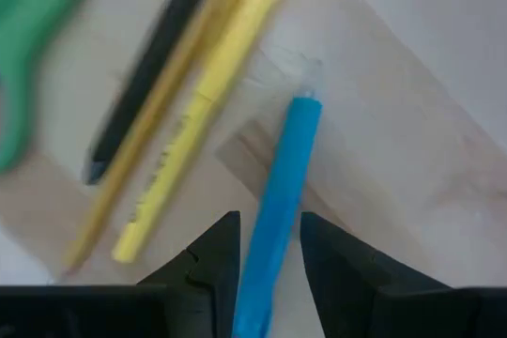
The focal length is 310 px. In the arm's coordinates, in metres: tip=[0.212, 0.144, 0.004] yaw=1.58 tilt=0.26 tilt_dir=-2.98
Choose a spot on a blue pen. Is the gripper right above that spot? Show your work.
Blue pen: at (282, 196)
Going straight down, the gripper lands at: (269, 215)
Error right in the image: about 0.005 m
Error up in the image: about 0.007 m
Image right, in the arm's axes = (cos(yaw), sin(yaw)) = (cos(1.58), sin(1.58)) = (-0.009, 1.000)
Image up, in the arm's axes = (-sin(yaw), cos(yaw)) = (-1.000, -0.009)
Move = error right * image right + error up * image up = 0.005 * (-0.009, 1.000) + 0.007 * (-1.000, -0.009) = (-0.007, 0.005) m
Goal = tip + move = (0.212, 0.144) + (-0.007, 0.005) = (0.205, 0.149) m
Length of the move = sqrt((-0.007)^2 + 0.005^2) = 0.009 m
Lined up (within 0.02 m)? 0.009 < 0.02, so yes
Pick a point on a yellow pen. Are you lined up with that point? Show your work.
Yellow pen: at (232, 50)
Going straight down, the gripper lands at: (269, 215)
Error right in the image: about -0.015 m
Error up in the image: about 0.063 m
Image right, in the arm's axes = (cos(yaw), sin(yaw)) = (cos(1.58), sin(1.58)) = (-0.009, 1.000)
Image up, in the arm's axes = (-sin(yaw), cos(yaw)) = (-1.000, -0.009)
Move = error right * image right + error up * image up = -0.015 * (-0.009, 1.000) + 0.063 * (-1.000, -0.009) = (-0.063, -0.016) m
Goal = tip + move = (0.212, 0.144) + (-0.063, -0.016) = (0.149, 0.128) m
Length of the move = sqrt((-0.063)^2 + (-0.016)^2) = 0.065 m
Lined up (within 0.02 m)? 0.065 >= 0.02, so no
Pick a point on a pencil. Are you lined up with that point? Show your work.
Pencil: at (177, 67)
Going straight down, the gripper lands at: (269, 215)
Error right in the image: about -0.037 m
Error up in the image: about 0.058 m
Image right, in the arm's axes = (cos(yaw), sin(yaw)) = (cos(1.58), sin(1.58)) = (-0.009, 1.000)
Image up, in the arm's axes = (-sin(yaw), cos(yaw)) = (-1.000, -0.009)
Move = error right * image right + error up * image up = -0.037 * (-0.009, 1.000) + 0.058 * (-1.000, -0.009) = (-0.058, -0.038) m
Goal = tip + move = (0.212, 0.144) + (-0.058, -0.038) = (0.154, 0.106) m
Length of the move = sqrt((-0.058)^2 + (-0.038)^2) = 0.069 m
Lined up (within 0.02 m)? 0.069 >= 0.02, so no
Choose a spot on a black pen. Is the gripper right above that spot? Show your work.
Black pen: at (157, 57)
Going straight down, the gripper lands at: (269, 215)
Error right in the image: about -0.045 m
Error up in the image: about 0.062 m
Image right, in the arm's axes = (cos(yaw), sin(yaw)) = (cos(1.58), sin(1.58)) = (-0.009, 1.000)
Image up, in the arm's axes = (-sin(yaw), cos(yaw)) = (-1.000, -0.009)
Move = error right * image right + error up * image up = -0.045 * (-0.009, 1.000) + 0.062 * (-1.000, -0.009) = (-0.062, -0.046) m
Goal = tip + move = (0.212, 0.144) + (-0.062, -0.046) = (0.150, 0.098) m
Length of the move = sqrt((-0.062)^2 + (-0.046)^2) = 0.077 m
Lined up (within 0.02 m)? 0.077 >= 0.02, so no
